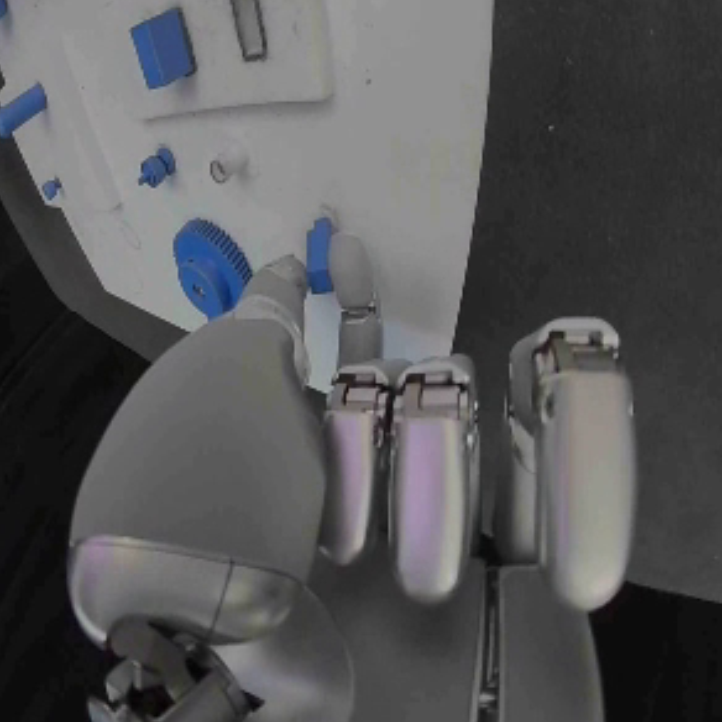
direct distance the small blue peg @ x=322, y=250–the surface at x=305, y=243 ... 1.3 inches
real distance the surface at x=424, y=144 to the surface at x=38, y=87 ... 9.5 inches
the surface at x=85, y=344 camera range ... 41.6 inches
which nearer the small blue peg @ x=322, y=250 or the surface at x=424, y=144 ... the surface at x=424, y=144
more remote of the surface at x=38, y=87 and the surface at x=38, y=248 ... the surface at x=38, y=248
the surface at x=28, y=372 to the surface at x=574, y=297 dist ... 60.7 inches
